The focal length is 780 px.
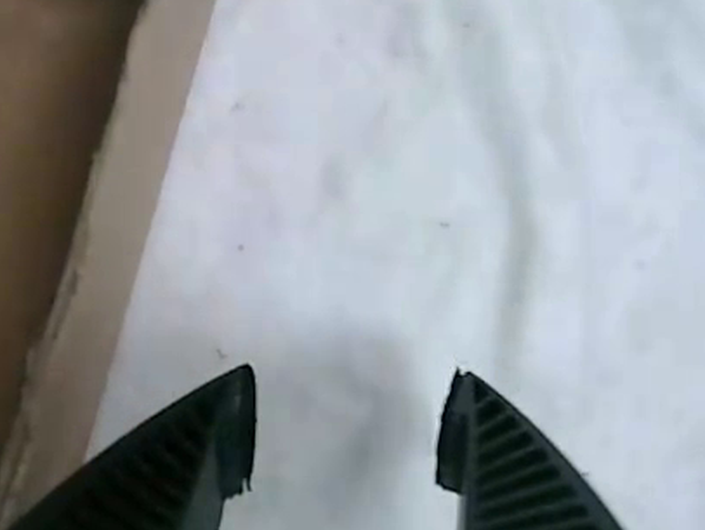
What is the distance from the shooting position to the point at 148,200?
0.139m

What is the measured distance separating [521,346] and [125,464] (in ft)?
0.245

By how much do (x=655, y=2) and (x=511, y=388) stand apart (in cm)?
7.7

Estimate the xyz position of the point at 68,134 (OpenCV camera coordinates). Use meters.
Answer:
(-0.052, -0.024, 0.144)

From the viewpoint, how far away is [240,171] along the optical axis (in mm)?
145

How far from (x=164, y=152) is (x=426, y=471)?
75 millimetres

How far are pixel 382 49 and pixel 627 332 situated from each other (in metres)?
0.069

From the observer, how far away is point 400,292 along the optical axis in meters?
0.144

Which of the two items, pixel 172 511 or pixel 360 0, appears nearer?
pixel 172 511

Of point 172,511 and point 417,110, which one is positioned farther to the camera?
point 417,110

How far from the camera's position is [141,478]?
4.04 inches

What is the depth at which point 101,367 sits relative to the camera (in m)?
0.135

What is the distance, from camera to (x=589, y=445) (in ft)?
0.467

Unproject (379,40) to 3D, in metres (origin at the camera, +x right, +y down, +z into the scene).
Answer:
(0.005, -0.042, 0.150)

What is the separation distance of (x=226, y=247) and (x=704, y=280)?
8.8 cm

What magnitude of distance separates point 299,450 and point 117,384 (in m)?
0.035

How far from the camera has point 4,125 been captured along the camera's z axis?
0.468ft

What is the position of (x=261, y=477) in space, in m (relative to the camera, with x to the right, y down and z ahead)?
(-0.016, 0.038, 0.139)

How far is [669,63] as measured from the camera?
0.500 ft

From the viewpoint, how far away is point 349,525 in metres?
0.139
